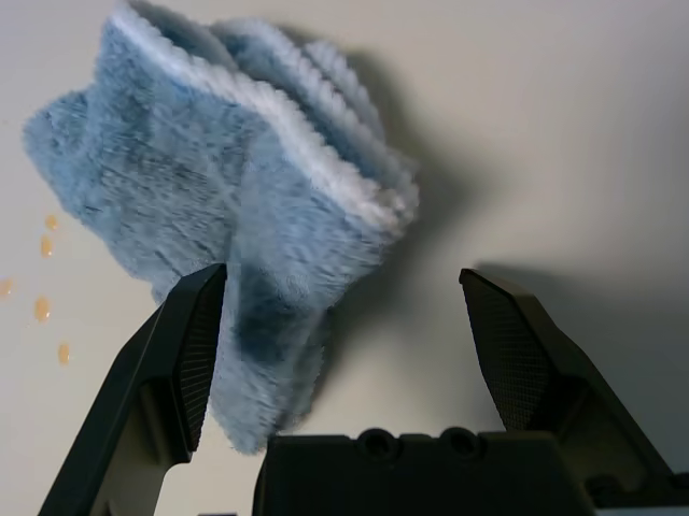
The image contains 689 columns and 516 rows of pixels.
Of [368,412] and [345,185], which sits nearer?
[345,185]

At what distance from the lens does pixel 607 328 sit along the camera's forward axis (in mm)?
127

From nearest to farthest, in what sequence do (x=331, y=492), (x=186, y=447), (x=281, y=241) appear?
(x=331, y=492)
(x=186, y=447)
(x=281, y=241)

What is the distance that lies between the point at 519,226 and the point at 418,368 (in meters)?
0.061

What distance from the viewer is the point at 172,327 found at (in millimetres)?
92

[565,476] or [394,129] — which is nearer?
[565,476]

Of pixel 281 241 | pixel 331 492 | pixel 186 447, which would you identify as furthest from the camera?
pixel 281 241

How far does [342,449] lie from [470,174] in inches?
4.45

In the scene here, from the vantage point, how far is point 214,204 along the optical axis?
0.509 feet

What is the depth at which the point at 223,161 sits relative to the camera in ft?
0.490

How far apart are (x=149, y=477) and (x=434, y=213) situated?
0.119 meters

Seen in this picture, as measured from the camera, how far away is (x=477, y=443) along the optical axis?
6.8 cm

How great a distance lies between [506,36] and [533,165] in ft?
0.160

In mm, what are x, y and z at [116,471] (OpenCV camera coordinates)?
(-35, 34, 66)

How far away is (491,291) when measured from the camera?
11.6 cm

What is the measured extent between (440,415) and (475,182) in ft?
0.274

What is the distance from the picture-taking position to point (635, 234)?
0.125m

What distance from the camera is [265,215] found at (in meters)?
0.139

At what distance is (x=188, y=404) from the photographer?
8.8cm

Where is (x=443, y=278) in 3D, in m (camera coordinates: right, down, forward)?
(0.038, 0.008, 0.153)

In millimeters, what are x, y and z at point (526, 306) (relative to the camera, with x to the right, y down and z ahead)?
(47, 12, 105)

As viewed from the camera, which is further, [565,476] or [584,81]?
[584,81]
